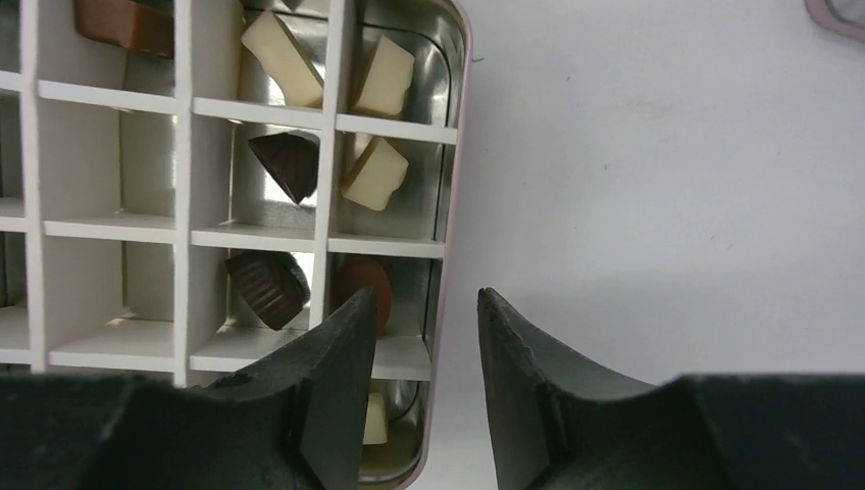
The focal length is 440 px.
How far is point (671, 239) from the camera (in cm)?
21.9
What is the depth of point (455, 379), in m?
0.220
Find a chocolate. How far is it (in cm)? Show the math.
Position in the image: (287, 152)
Edge pixels: (271, 174), (312, 143)
Size in pixels = √((312 − 271)² + (174 − 143)²) = 51 px
Physical size ≈ 2.0 cm
Distance from the camera = focal length × physical size ÷ size in pixels = 440 × 2.0 ÷ 51 = 17.3 cm
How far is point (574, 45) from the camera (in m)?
0.199
